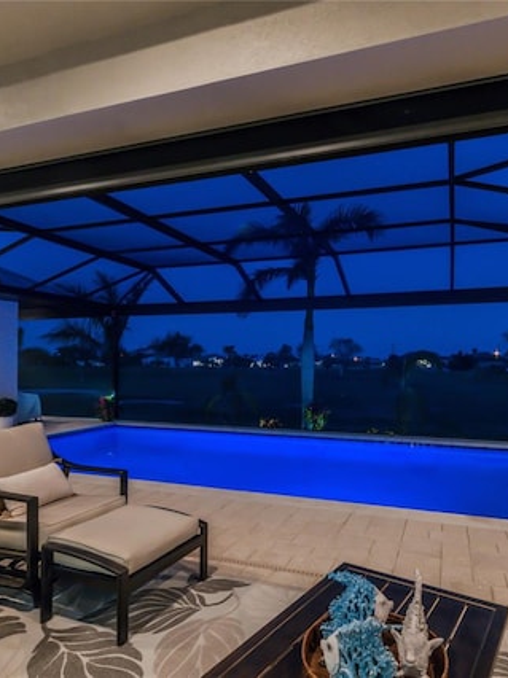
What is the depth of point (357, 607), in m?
1.573
